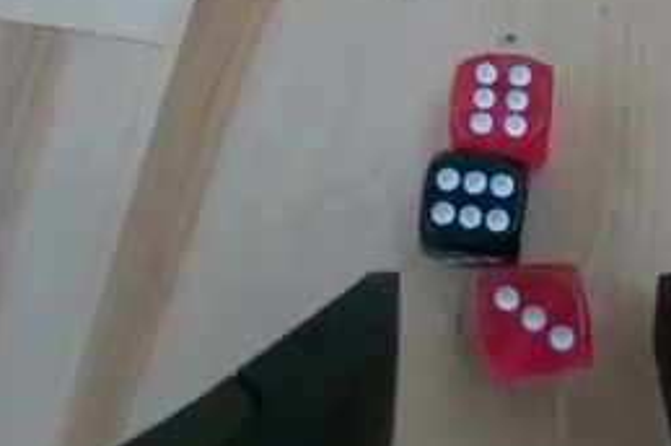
[request] what move in the camera's directions, left/right, up/down and forward/back, gets the tiny dice located at <475, 195> to where the red die located at <532, 296> is?
[reply] Right by 0.3 in, down by 0.5 in, back by 0.1 in
[request] Assess: is the red die located at <532, 296> too wide for a finger spread of 1 in?
A. Yes B. No
[reply] B. No
[request] Is the tiny dice located at <475, 195> thinner than 1 in in width?
A. Yes B. No
[reply] A. Yes
